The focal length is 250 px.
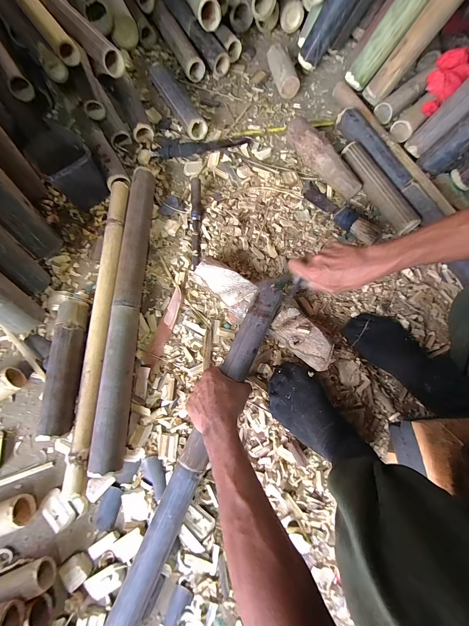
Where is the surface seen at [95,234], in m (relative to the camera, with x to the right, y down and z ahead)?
(-0.343, -0.194, 0.617)

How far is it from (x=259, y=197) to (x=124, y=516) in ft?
2.435

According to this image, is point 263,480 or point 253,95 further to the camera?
point 253,95

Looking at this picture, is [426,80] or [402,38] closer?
[402,38]

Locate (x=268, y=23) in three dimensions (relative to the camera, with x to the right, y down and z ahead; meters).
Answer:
(0.108, -0.912, 0.786)

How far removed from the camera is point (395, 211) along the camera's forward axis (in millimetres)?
578

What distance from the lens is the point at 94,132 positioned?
0.638 meters

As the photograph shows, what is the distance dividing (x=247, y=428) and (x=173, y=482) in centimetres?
15.8

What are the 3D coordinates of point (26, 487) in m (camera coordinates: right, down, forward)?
(-0.391, 0.327, 0.468)

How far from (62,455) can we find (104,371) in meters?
0.198

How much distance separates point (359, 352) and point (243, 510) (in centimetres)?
38.0

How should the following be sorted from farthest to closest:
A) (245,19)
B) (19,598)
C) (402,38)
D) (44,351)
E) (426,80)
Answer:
(245,19), (426,80), (402,38), (44,351), (19,598)

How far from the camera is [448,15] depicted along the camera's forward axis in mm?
563

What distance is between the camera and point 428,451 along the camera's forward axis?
0.392 meters

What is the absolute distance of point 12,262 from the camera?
495 millimetres

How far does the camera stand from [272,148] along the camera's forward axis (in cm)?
69.4

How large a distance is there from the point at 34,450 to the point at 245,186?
0.747 m

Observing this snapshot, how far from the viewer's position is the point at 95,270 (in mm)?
595

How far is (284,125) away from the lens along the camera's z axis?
71.1 centimetres

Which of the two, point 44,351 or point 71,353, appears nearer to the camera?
point 71,353

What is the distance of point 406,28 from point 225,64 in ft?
1.525

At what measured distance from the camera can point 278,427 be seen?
49.3cm

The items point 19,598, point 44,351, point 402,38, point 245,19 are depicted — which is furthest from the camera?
point 245,19
